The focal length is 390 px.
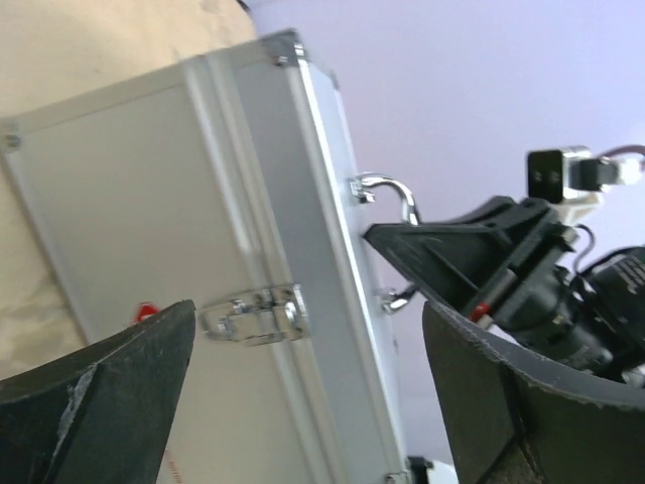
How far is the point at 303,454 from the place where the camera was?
0.213 metres

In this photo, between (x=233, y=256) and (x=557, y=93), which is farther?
(x=557, y=93)

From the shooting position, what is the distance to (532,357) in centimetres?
9.2

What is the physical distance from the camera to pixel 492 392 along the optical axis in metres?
0.088

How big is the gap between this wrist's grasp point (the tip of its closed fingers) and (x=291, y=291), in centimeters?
3.5

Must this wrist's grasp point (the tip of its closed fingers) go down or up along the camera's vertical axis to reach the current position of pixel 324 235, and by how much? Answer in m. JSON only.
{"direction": "up", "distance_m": 0.029}

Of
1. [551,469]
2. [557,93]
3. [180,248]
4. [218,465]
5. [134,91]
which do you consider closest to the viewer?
[551,469]

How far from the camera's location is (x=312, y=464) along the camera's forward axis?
213 millimetres

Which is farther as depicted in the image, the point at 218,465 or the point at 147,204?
the point at 218,465

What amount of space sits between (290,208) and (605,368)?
0.905 ft

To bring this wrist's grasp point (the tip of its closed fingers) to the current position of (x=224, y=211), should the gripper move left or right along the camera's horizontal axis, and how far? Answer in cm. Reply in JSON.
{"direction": "left", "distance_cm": 3.9}

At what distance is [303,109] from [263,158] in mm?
27

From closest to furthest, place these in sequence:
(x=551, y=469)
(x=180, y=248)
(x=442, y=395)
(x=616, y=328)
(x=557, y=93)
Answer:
1. (x=551, y=469)
2. (x=442, y=395)
3. (x=180, y=248)
4. (x=616, y=328)
5. (x=557, y=93)

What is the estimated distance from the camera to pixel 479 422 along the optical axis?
95 millimetres

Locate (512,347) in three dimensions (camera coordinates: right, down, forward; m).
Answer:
(0.046, 0.026, 0.099)

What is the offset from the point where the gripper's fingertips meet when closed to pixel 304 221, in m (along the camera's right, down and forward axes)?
(-0.002, -0.035, 0.025)

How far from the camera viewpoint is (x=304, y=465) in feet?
0.703

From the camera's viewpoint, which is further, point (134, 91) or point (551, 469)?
point (134, 91)

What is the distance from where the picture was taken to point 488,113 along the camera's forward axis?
695 mm

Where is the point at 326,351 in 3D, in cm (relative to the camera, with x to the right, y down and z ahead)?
(-0.1, 5.2, 19.2)

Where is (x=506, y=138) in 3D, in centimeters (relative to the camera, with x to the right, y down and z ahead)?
(31.6, -19.0, 69.5)

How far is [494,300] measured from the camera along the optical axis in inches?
10.02

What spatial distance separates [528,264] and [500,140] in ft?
1.673

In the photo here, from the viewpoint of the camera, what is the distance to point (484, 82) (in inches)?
27.17

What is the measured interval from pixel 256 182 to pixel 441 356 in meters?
0.103

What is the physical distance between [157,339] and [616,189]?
751mm

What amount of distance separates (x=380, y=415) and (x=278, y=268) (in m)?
0.092
